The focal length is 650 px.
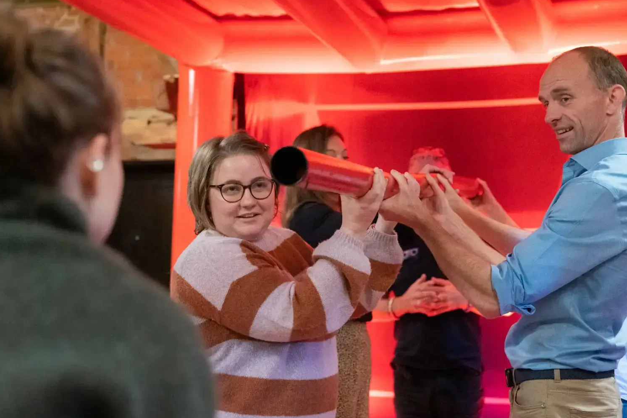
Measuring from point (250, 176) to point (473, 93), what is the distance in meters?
2.19

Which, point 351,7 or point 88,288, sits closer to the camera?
point 88,288

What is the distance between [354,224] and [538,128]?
2.22 m

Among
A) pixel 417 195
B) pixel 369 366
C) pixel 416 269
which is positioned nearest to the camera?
pixel 417 195

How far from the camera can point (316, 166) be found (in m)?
1.10

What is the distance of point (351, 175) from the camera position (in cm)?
122

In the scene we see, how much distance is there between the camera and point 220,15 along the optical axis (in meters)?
3.07

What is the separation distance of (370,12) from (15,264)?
2.63 meters

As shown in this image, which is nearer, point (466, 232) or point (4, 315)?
point (4, 315)

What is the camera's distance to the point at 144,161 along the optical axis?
4791 mm

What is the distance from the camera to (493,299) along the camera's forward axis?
4.89 feet

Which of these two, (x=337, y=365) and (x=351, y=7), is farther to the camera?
(x=351, y=7)

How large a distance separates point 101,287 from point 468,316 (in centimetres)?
202

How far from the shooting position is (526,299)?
1.45 meters

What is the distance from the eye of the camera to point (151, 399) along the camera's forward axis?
545 mm

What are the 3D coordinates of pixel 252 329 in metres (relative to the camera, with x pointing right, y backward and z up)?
(-0.12, -1.24, -0.23)

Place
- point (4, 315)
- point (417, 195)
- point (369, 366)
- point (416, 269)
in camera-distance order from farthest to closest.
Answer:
point (416, 269)
point (369, 366)
point (417, 195)
point (4, 315)

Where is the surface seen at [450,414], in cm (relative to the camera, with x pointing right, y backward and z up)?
(48, -228, -72)

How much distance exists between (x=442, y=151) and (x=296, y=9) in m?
0.85

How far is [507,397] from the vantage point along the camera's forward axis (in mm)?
3137

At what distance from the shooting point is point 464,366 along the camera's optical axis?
2286mm

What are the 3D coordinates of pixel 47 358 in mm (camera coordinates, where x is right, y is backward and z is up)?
(-207, -509, -116)

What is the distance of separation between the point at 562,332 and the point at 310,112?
2.23m
